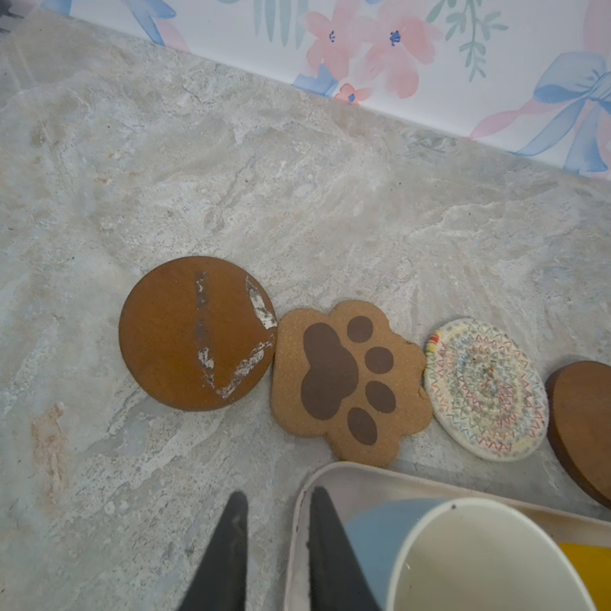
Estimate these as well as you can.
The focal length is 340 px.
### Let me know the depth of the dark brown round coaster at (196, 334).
Relative to the camera, the dark brown round coaster at (196, 334) sits at a depth of 0.239 m.

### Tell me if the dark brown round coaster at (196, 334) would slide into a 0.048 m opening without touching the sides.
no

